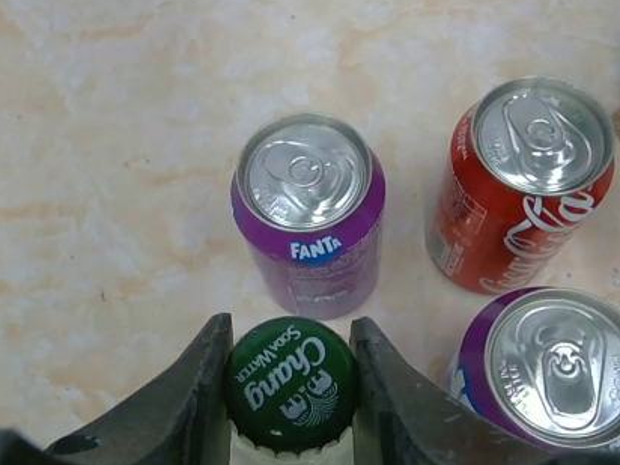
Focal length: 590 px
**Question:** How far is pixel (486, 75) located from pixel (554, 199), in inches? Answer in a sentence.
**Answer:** The direct distance between pixel (486, 75) and pixel (554, 199) works out to 7.1 in.

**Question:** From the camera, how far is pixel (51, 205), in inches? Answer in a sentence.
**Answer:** In camera coordinates, pixel (51, 205) has a depth of 14.6 in.

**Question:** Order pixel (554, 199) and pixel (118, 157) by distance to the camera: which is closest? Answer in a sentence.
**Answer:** Between pixel (118, 157) and pixel (554, 199), the nearer to the camera turns out to be pixel (554, 199).

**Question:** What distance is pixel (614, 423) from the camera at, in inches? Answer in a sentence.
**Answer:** Pixel (614, 423) sits 7.5 in from the camera.

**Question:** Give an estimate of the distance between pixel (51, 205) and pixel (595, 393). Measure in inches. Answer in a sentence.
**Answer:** The direct distance between pixel (51, 205) and pixel (595, 393) works out to 12.6 in.

